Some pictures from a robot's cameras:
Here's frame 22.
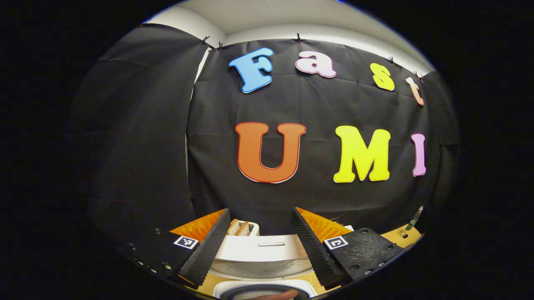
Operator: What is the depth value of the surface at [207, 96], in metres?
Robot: 0.595 m.
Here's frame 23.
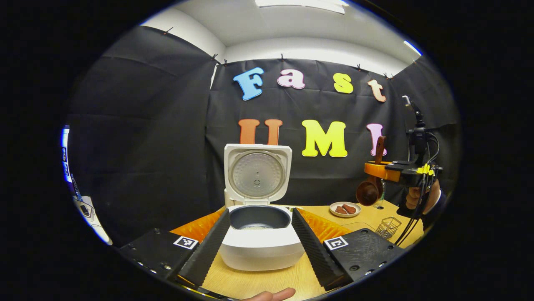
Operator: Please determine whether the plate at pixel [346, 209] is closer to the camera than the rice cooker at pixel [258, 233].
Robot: No.
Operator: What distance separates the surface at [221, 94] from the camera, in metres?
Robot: 0.937 m.
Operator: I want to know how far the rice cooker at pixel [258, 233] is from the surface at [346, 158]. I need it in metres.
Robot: 0.868 m.
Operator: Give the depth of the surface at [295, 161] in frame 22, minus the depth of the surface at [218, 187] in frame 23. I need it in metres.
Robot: -0.345 m.
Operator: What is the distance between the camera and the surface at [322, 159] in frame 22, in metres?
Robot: 0.561 m.
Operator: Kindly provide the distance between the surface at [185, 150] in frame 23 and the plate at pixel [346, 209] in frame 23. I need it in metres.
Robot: 1.077 m.
